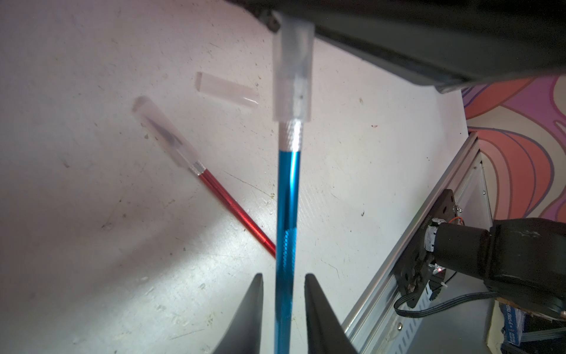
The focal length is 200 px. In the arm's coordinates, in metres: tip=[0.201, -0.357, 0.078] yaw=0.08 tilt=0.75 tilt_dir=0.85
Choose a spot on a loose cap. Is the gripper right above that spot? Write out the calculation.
Loose cap: at (226, 90)
Where the gripper would land: (284, 285)
Gap right in the picture ≈ -0.009 m
Gap up in the picture ≈ 0.108 m
Picture right, in the arm's axes = (cos(yaw), sin(yaw)) = (cos(0.08), sin(0.08)) = (0.997, 0.080)
Picture up, in the arm's axes = (-sin(yaw), cos(yaw)) = (-0.080, 0.997)
Move = gap right × picture right + gap up × picture up = -0.009 × (0.997, 0.080) + 0.108 × (-0.080, 0.997) = (-0.018, 0.107) m
New position = tip + move = (0.201, -0.357) + (-0.018, 0.107) = (0.183, -0.250) m
Distance to move = √((-0.018)² + 0.107²) = 0.109 m
Lined up (within 0.02 m)? 0.109 ≥ 0.02, so no
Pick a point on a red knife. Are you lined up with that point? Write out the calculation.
Red knife: at (235, 211)
Where the gripper would land: (284, 285)
Gap right in the picture ≈ -0.003 m
Gap up in the picture ≈ 0.026 m
Picture right, in the arm's axes = (cos(yaw), sin(yaw)) = (cos(0.08), sin(0.08)) = (0.997, 0.080)
Picture up, in the arm's axes = (-sin(yaw), cos(yaw)) = (-0.080, 0.997)
Move = gap right × picture right + gap up × picture up = -0.003 × (0.997, 0.080) + 0.026 × (-0.080, 0.997) = (-0.005, 0.026) m
New position = tip + move = (0.201, -0.357) + (-0.005, 0.026) = (0.196, -0.331) m
Distance to move = √((-0.005)² + 0.026²) = 0.026 m
Lined up (within 0.02 m)? 0.026 ≥ 0.02, so no
